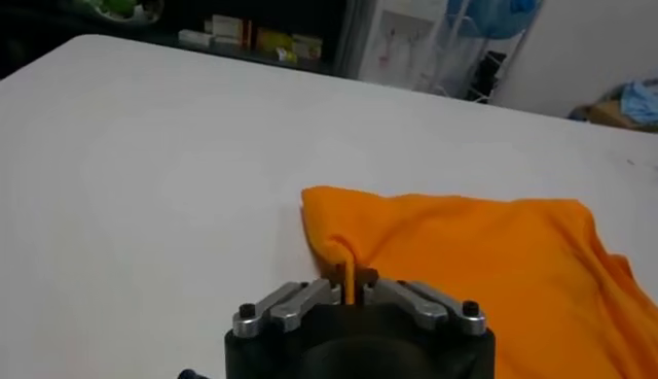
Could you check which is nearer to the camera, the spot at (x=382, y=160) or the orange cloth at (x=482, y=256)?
orange cloth at (x=482, y=256)
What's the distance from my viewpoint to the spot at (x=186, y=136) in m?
0.335
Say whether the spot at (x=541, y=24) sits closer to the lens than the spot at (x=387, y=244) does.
No
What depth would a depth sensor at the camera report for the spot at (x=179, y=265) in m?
0.219
